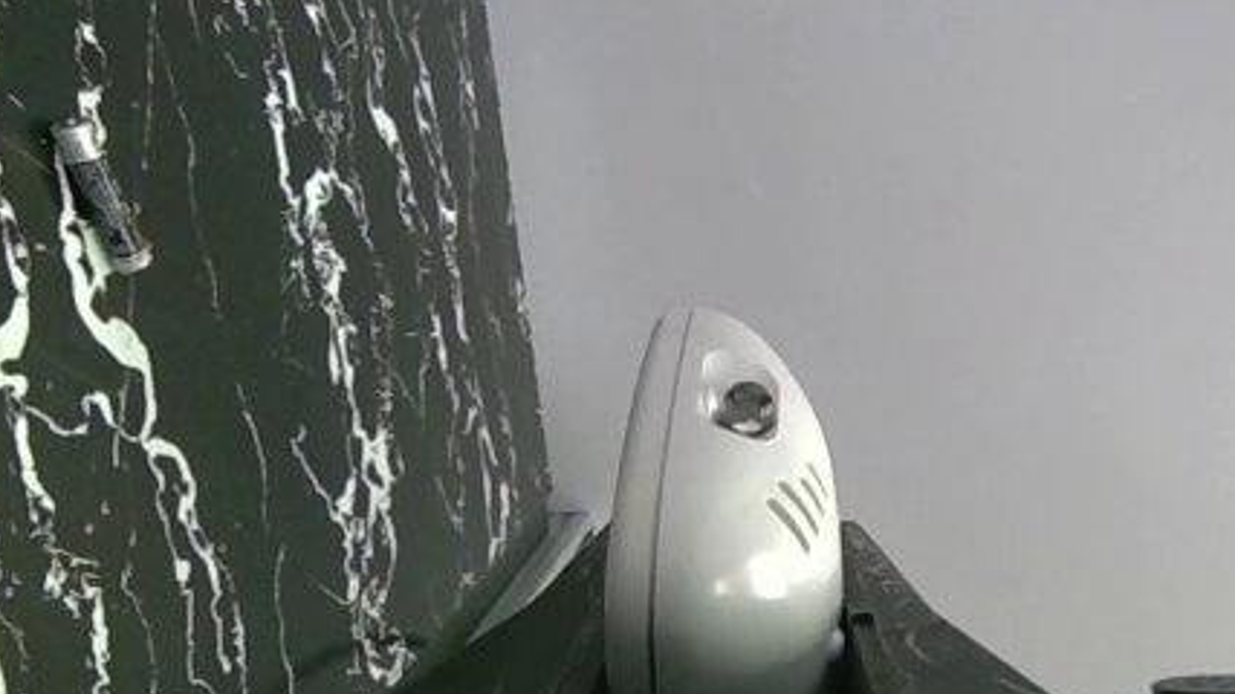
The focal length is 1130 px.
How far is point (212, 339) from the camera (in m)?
0.362
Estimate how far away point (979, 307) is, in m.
0.752
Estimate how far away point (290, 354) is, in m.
0.412
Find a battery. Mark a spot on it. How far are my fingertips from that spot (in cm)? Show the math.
Where the fingertips would meet: pixel (733, 541), depth ≈ 14.9 cm
Battery: pixel (102, 209), depth ≈ 30.3 cm
Ahead = object depth - fingertip depth = 30.3 - 14.9 = 15.4 cm
Right of the fingertips ≈ -17.3 cm
Down from the fingertips ≈ -7.0 cm
Distance = sqrt(ahead^2 + right^2 + down^2) = sqrt(15.4^2 + (-17.3)^2 + (-7.0)^2) = 24.2 cm
